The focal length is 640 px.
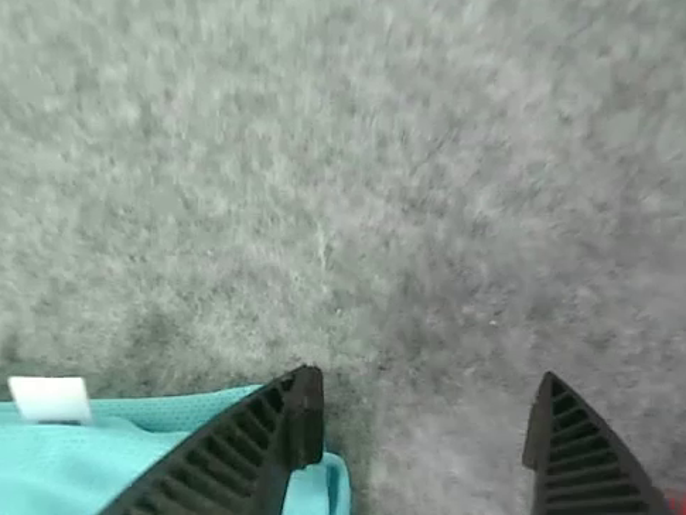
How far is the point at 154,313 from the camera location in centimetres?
16.0

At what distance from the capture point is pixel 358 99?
0.163 metres

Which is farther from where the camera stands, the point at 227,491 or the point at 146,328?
the point at 146,328

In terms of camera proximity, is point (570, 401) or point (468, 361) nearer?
point (570, 401)

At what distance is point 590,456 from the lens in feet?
0.329

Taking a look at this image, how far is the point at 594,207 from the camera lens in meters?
0.166

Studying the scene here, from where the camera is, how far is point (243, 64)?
0.161 m

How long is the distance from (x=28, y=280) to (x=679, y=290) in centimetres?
16.6

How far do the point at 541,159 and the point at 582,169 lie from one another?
0.037 ft

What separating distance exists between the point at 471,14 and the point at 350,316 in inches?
3.26

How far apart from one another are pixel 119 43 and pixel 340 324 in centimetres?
8.7

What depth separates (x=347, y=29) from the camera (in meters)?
0.162

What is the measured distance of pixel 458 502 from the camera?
0.541 feet

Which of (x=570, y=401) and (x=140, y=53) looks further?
(x=140, y=53)

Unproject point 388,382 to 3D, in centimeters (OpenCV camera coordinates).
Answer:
(1.2, 3.2, 16.4)

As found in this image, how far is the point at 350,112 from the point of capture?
16.2 cm

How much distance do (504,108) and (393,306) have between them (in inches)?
2.30

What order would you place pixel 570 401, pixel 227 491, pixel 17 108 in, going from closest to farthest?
pixel 227 491 → pixel 570 401 → pixel 17 108

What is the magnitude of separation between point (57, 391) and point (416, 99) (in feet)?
0.362

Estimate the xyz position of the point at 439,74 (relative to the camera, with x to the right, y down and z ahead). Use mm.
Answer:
(25, -47, 164)

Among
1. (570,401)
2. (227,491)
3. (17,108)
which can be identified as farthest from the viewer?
(17,108)

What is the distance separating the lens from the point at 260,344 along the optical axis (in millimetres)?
162

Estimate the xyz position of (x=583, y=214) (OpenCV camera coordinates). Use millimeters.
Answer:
(63, -11, 166)
